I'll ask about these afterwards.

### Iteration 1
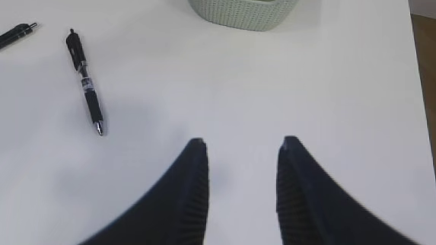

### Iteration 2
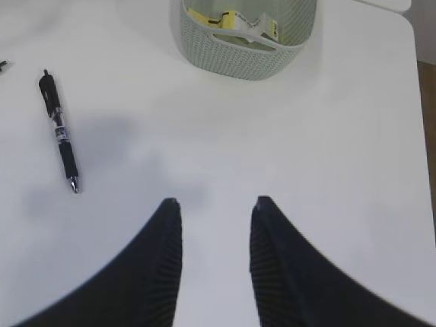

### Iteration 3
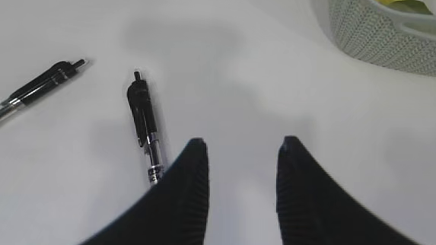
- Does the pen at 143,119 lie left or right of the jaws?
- left
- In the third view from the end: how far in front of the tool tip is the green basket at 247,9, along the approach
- 35.4 cm
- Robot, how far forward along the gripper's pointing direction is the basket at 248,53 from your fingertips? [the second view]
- 30.3 cm
